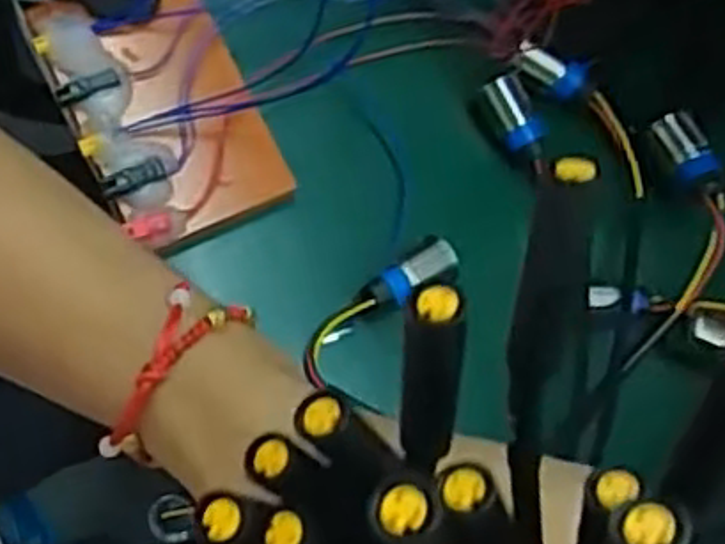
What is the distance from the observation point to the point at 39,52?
431 mm

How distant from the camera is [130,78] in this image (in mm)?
438

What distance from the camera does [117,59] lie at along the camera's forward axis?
1.443ft

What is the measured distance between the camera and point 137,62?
43.7 cm

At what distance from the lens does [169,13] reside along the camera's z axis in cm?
44.4
